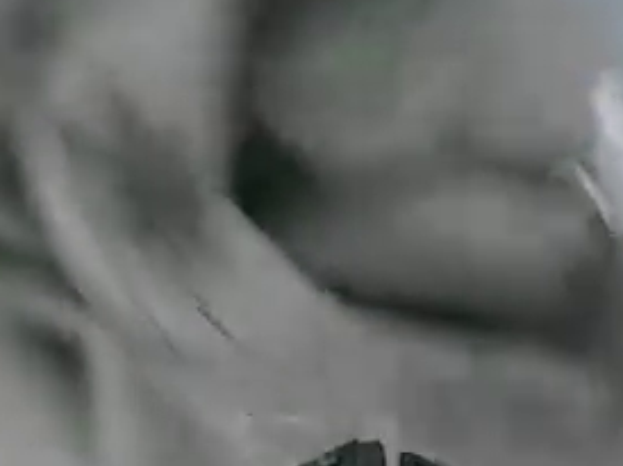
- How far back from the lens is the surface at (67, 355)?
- It's about 0.177 meters away.
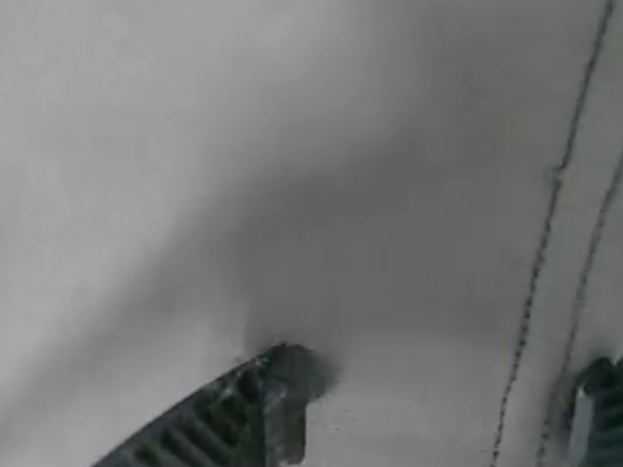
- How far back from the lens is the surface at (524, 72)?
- It's about 0.108 meters away.
